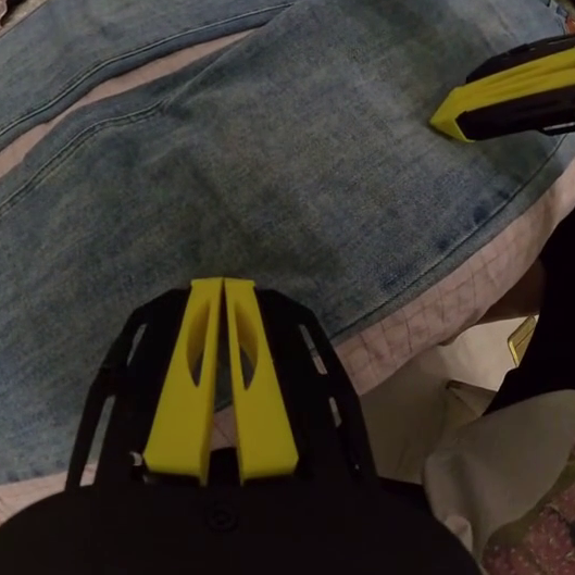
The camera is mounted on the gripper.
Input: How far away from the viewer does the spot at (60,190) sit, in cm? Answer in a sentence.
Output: Looking through the camera, the spot at (60,190) is about 21.8 cm away.
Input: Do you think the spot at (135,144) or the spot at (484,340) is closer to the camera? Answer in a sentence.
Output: Of the spot at (135,144) and the spot at (484,340), the camera is closer to the spot at (135,144).
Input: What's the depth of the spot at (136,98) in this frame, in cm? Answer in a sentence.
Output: From the viewpoint of this photo, the spot at (136,98) is 24.9 cm away.
